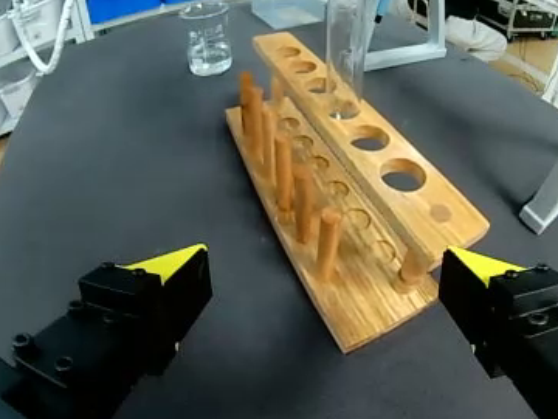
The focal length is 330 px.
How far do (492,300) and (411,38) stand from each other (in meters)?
0.51

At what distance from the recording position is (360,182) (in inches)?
5.87

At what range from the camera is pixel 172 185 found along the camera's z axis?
26.9cm

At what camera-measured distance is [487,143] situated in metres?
0.27

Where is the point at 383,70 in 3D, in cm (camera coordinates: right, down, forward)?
(13.2, -17.5, 37.4)

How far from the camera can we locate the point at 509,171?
24.6 centimetres

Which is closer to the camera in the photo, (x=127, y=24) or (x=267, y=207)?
(x=267, y=207)

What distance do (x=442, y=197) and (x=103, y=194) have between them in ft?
0.87

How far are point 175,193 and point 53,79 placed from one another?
0.40m

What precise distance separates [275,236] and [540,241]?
205mm

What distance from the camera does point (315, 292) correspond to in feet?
0.61

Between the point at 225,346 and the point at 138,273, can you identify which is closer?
the point at 138,273

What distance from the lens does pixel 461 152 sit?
26.8 centimetres

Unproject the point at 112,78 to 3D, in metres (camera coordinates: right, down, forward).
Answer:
(-0.254, -0.176, 0.413)

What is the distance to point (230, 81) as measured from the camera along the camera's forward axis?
1.234ft

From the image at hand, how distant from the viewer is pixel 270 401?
0.523ft

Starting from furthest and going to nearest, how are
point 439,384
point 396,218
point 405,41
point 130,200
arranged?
1. point 405,41
2. point 130,200
3. point 439,384
4. point 396,218

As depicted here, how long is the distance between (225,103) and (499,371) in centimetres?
34.4

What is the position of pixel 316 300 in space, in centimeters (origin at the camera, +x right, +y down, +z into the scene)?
(2.1, 5.4, 18.7)

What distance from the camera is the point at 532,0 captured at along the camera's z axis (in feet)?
3.38

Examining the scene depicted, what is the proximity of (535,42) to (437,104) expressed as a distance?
11.355 ft

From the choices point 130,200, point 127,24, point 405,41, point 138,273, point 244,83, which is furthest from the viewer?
point 127,24

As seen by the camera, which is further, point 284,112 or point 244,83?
point 284,112
